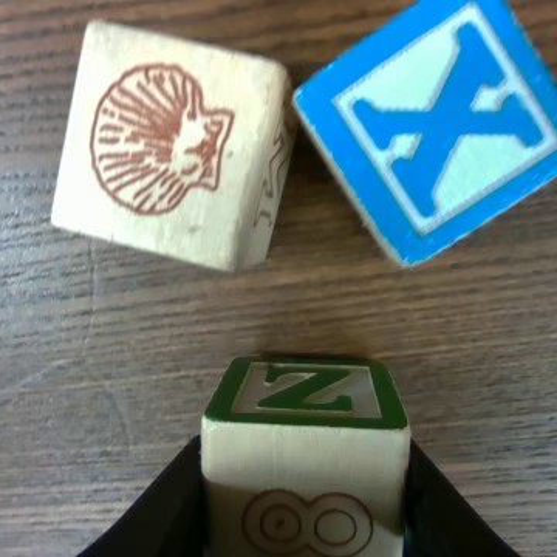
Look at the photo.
The blue cube seen at (444, 130) lies to the gripper's right.
To aim the arm at the red shell drawing seen at (160, 136), jog it 2.0 cm left and 6.0 cm up.
The lateral shift required before the jaws line up with the circle seen at (334, 526) is 0.5 cm right.
In the tool frame, the up-or-down offset from the tool line to the blue cube seen at (444, 130) is 6.1 cm up.
